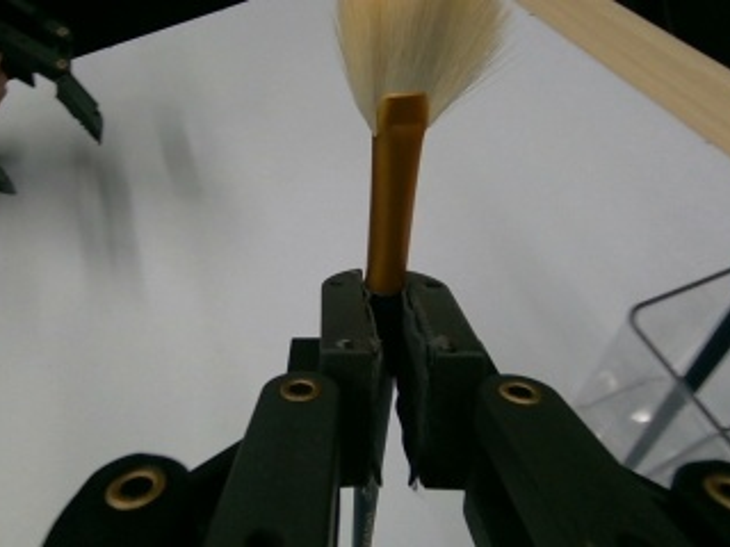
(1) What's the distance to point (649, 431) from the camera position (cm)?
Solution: About 18.3 cm.
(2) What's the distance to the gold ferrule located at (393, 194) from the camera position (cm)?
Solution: About 8.8 cm.
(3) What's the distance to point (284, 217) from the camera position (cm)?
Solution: About 34.8 cm.
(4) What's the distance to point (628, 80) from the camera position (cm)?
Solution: About 42.9 cm.
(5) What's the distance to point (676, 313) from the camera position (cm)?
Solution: About 18.4 cm.
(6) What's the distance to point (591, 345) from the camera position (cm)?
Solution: About 27.2 cm.
